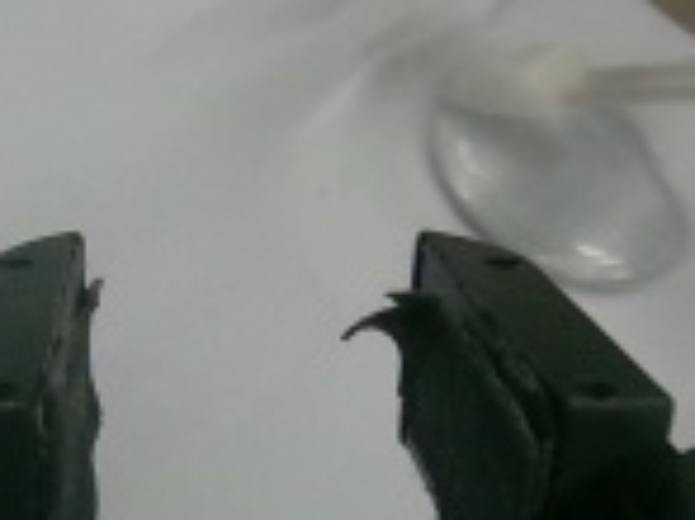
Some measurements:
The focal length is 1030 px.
**What distance is the jar at pixel (692,30) from the camera at, in centimetres?**
20.8

**Depth reading at the point at (115,139), in centimetres?**
24.6

**Tell me whether the point at (432,432) is closer to the camera than the point at (512,210).**
Yes

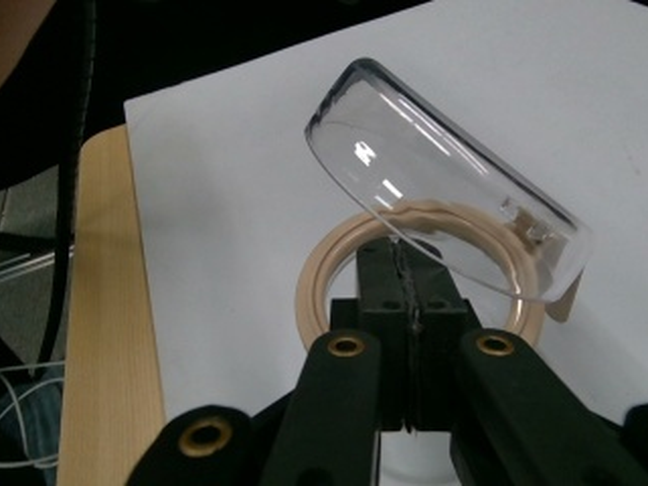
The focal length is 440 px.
**What distance is the point at (308,325) from the camera at, in centimetres?**
12.7

**Depth reading at the point at (286,51), in centimetres?**
46.8

**Tell me whether the point at (237,189) is closer to the camera than the point at (258,341).**
No

